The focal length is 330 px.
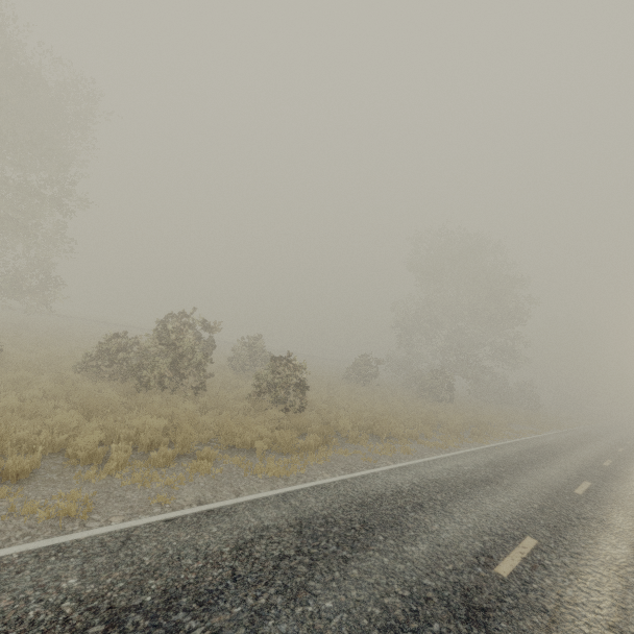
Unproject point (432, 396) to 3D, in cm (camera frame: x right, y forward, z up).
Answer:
(1007, 2912, -703)

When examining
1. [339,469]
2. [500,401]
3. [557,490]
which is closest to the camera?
[339,469]

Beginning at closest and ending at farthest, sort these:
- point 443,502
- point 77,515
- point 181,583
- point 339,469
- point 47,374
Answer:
point 181,583, point 77,515, point 443,502, point 339,469, point 47,374

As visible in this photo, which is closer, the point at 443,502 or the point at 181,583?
the point at 181,583

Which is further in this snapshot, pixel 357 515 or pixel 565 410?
pixel 565 410

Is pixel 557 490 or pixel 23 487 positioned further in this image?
pixel 557 490

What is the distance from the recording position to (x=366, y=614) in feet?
12.6

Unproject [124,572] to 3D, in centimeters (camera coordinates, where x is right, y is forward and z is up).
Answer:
(-220, 383, -294)

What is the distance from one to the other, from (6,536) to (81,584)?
167 centimetres

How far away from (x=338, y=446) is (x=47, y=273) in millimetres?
24260

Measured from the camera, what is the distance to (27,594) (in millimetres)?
3337

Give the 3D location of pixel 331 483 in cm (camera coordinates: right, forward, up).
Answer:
(32, 755, -378)

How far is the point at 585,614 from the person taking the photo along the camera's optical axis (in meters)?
4.58

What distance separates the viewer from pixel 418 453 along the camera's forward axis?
477 inches

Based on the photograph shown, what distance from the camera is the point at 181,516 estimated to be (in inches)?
205

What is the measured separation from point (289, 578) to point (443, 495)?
5.07 metres

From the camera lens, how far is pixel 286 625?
138 inches

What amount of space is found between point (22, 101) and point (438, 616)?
29.8 metres

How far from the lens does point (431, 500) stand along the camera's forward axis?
24.6 ft

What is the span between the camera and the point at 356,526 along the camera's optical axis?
578cm

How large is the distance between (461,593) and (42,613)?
4.81 metres
